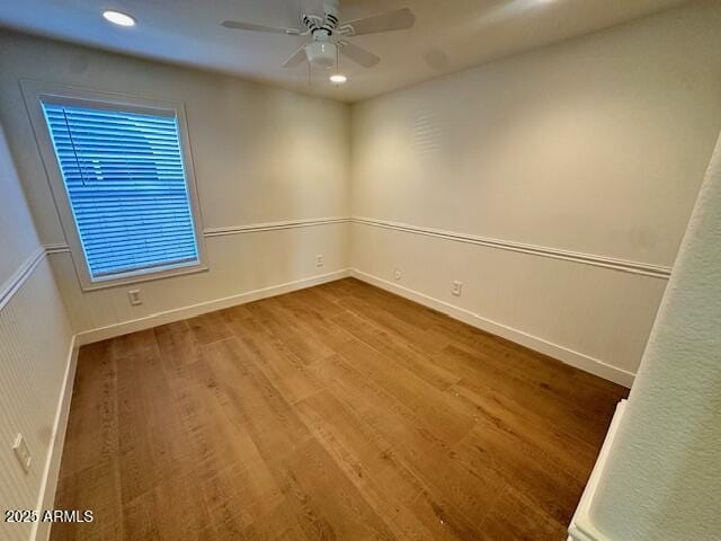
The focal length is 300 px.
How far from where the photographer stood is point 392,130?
3.32m

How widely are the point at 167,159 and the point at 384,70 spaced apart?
2098 millimetres

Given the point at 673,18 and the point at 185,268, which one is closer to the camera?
the point at 673,18

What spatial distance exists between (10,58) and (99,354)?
7.09 feet

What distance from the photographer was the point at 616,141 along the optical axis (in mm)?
1901

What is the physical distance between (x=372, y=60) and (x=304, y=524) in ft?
8.19

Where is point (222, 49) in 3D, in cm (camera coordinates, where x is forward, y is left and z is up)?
(218, 102, 163)

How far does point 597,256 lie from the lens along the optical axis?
2094 mm

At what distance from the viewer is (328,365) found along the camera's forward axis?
2.32 metres

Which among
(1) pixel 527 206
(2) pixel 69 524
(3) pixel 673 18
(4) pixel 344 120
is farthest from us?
(4) pixel 344 120

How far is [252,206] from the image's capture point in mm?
3244

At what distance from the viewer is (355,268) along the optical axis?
4.33 m

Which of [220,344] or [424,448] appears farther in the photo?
[220,344]

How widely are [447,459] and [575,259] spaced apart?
169 cm

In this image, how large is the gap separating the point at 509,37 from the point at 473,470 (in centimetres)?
265

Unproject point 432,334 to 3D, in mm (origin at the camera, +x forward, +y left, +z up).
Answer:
(2791, -675, -601)

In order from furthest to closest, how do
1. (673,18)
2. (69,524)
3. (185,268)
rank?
(185,268), (673,18), (69,524)

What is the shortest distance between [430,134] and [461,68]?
23.0 inches

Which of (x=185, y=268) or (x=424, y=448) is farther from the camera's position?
(x=185, y=268)

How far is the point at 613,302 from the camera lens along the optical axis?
208cm

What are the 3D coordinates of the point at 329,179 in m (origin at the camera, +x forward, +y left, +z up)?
(3.84, 0.40, 1.18)

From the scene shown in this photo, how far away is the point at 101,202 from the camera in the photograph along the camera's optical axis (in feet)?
8.04

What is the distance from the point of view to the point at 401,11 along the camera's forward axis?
1310 millimetres
